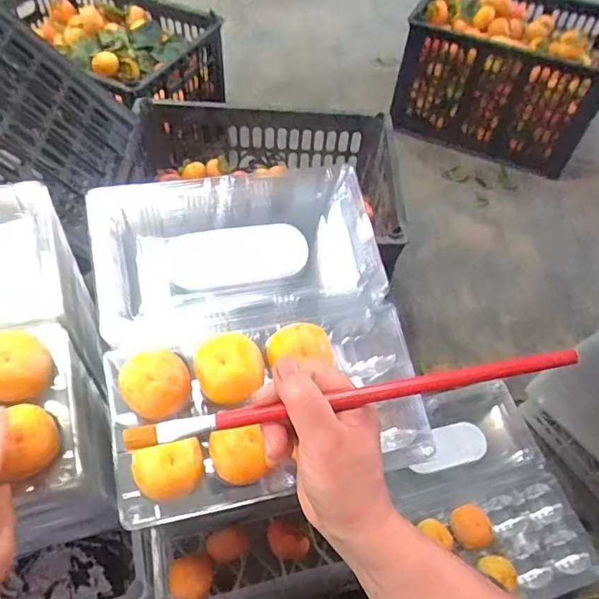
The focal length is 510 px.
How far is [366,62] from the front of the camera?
5.452 ft

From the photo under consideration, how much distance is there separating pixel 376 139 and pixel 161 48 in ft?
1.801

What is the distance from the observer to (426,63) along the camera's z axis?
4.096 ft

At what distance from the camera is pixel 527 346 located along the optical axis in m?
1.045

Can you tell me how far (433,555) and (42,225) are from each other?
17.63 inches

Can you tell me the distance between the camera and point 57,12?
1.245 metres

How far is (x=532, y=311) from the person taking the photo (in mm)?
1065

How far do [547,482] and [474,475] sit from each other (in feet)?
0.373

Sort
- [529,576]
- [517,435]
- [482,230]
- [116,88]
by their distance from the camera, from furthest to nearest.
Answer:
[482,230]
[116,88]
[517,435]
[529,576]

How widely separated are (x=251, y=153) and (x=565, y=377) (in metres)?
0.706

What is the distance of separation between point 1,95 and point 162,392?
1.750 feet

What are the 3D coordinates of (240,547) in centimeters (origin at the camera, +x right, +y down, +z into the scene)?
(-7.2, 30.5, 61.5)

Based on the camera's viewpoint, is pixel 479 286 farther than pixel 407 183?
No

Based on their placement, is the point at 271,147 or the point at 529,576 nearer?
the point at 529,576

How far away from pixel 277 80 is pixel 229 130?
2.092ft

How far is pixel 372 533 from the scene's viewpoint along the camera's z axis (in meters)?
0.295

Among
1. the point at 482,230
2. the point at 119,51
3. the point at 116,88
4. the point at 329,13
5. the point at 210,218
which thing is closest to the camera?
the point at 210,218

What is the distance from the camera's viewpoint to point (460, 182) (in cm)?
132.1

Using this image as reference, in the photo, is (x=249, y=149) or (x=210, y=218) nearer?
(x=210, y=218)

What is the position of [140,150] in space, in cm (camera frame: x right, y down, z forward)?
(-30.3, -28.3, 96.9)

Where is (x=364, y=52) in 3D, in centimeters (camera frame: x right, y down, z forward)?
(20.6, -79.2, 165.6)

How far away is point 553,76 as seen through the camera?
1139mm

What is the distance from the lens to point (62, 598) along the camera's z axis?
57.9 cm
